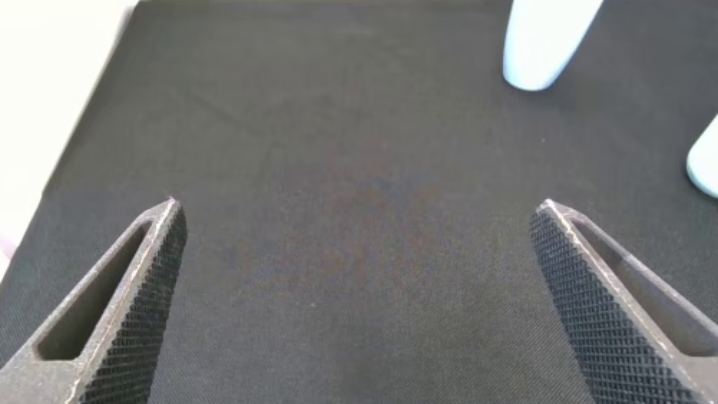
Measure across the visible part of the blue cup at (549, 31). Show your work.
Real size ~ 7.2 cm
Opposite edges: (510, 10), (578, 46)
Size in the image = sqrt((578 - 510)**2 + (46 - 10)**2) = 77 px
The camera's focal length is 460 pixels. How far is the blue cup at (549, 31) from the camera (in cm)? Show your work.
Distance = focal length * real size / size in the image = 460 * 7.2 / 77 = 43.0 cm
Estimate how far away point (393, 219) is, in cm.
38.9
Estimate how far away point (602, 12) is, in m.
0.591
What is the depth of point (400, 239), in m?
0.375
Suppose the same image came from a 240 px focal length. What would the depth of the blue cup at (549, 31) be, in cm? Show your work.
Distance = focal length * real size / size in the image = 240 * 7.2 / 77 = 22.4 cm
